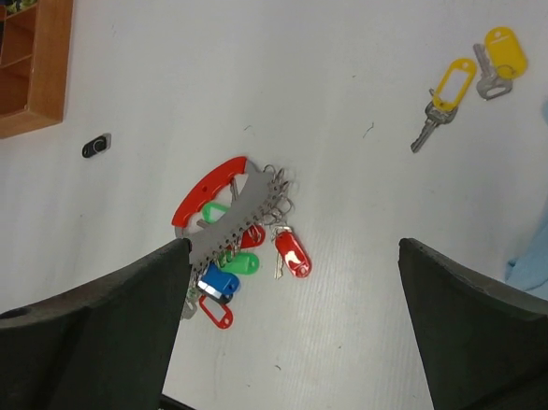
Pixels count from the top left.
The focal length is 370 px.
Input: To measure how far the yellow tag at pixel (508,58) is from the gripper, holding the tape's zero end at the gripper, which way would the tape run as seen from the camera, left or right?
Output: right
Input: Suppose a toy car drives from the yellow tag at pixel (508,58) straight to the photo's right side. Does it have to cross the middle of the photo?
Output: no
